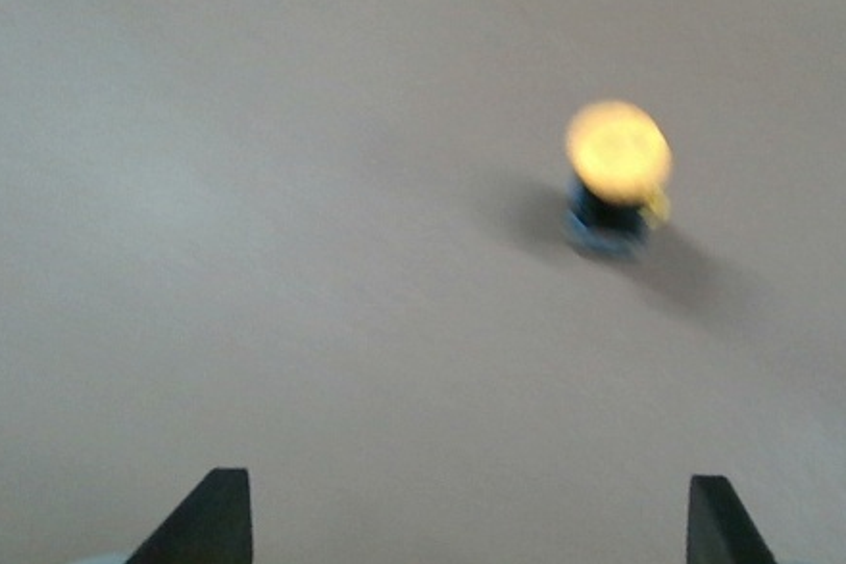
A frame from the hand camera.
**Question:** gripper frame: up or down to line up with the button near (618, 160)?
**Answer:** up

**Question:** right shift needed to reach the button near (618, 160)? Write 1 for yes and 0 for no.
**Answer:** 1

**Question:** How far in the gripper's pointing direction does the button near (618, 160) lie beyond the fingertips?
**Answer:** 5 in

